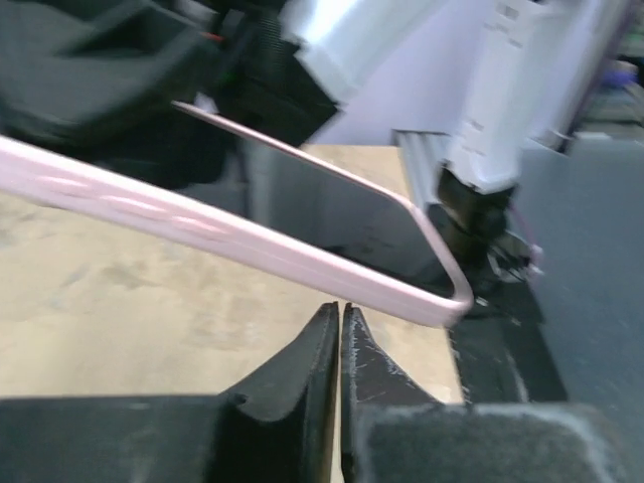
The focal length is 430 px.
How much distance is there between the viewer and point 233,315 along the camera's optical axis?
1.687 feet

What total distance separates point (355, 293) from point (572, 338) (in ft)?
1.555

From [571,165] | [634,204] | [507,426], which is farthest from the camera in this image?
[571,165]

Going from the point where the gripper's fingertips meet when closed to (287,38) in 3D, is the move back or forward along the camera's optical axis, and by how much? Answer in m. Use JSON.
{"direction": "forward", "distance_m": 0.112}

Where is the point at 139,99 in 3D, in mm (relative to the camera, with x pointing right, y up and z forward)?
(-50, 39, 123)

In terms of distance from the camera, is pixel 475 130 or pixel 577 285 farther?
pixel 577 285

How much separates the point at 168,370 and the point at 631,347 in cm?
52.8

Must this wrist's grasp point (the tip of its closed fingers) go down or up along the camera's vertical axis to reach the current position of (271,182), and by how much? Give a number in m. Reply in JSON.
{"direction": "up", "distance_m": 0.044}

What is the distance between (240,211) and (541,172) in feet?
2.393

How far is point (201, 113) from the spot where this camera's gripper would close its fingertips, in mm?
88

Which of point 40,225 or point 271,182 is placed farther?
point 40,225

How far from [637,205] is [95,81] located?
2.594ft

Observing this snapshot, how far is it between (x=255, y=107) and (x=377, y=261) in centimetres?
17.2

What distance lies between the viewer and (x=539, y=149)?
76.2cm

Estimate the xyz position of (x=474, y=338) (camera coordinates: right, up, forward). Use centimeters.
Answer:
(17.8, -11.3, 48.7)

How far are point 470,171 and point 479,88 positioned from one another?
8.6 centimetres

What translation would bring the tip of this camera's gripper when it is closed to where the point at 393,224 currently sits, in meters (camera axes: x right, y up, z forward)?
(0.021, 0.032, 0.013)

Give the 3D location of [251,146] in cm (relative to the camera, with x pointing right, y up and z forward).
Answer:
(-2.5, 3.4, 15.7)

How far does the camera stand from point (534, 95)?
1.232 feet

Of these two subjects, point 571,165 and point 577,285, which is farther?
point 571,165

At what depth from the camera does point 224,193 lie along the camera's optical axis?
11.9 centimetres

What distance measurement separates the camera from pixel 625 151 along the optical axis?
2.515 feet

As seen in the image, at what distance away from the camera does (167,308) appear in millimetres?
519

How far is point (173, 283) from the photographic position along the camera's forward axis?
54.5cm

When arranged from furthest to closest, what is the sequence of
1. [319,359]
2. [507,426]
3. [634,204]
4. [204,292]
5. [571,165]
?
[571,165], [634,204], [204,292], [319,359], [507,426]

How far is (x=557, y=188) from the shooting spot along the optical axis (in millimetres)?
684

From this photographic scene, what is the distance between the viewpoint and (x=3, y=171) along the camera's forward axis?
93mm
